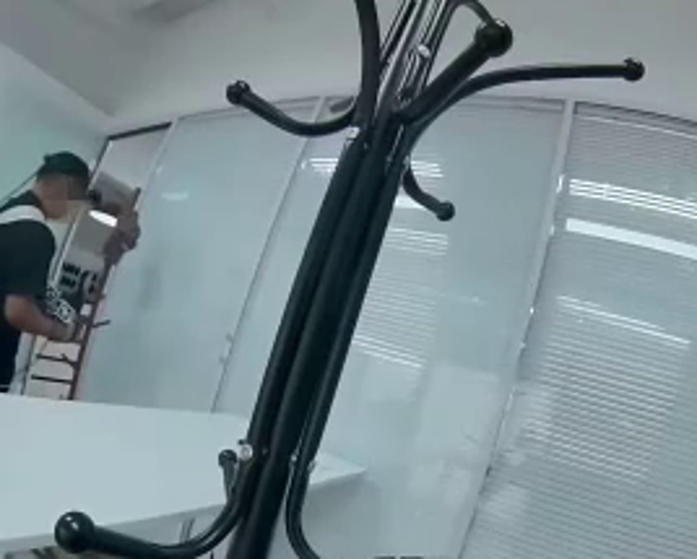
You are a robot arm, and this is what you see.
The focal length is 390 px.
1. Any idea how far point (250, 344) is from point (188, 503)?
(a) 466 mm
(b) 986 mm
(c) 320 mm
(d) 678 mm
(b) 986 mm
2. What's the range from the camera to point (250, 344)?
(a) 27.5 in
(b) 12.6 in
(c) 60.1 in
(c) 60.1 in
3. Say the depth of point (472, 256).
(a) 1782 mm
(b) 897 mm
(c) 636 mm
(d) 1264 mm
(d) 1264 mm
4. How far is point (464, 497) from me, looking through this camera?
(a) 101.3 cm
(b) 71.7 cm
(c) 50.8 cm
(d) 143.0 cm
(a) 101.3 cm
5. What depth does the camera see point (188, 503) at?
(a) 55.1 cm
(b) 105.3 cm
(a) 55.1 cm
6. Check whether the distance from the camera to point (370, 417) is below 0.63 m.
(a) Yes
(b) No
(b) No
